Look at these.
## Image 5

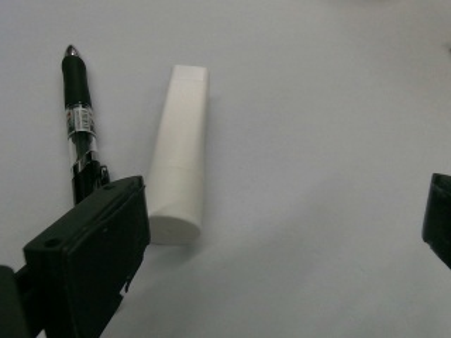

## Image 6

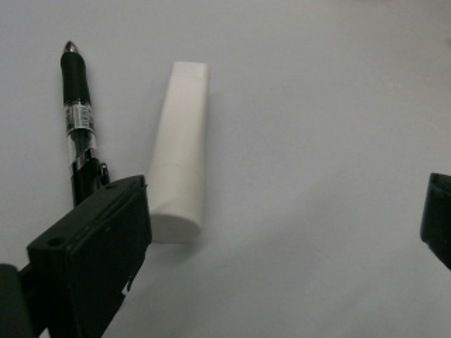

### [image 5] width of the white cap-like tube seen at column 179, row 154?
2.0 centimetres

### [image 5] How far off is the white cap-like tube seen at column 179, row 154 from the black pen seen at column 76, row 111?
6.1 centimetres

